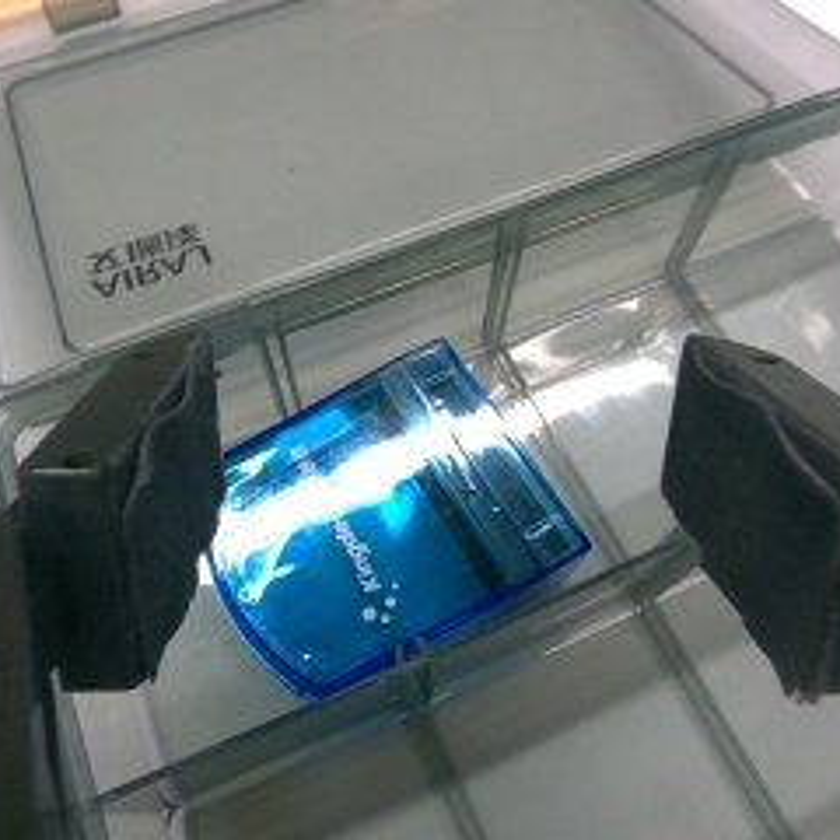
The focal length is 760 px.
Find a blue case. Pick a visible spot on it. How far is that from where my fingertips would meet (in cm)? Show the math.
Where the fingertips would meet: pixel (425, 387), depth ≈ 10.8 cm
Blue case: pixel (393, 516), depth ≈ 13.4 cm
Ahead = object depth - fingertip depth = 13.4 - 10.8 = 2.6 cm
Right of the fingertips ≈ -0.4 cm
Down from the fingertips ≈ 2.2 cm
Straight-line distance = √(ahead² + right² + down²) = √(2.6² + (-0.4)² + 2.2²) = 3.4 cm
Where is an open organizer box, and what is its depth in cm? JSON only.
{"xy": [771, 225], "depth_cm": 19.0}
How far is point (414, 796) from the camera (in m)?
0.13
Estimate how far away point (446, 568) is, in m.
0.13
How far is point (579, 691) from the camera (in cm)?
14.2
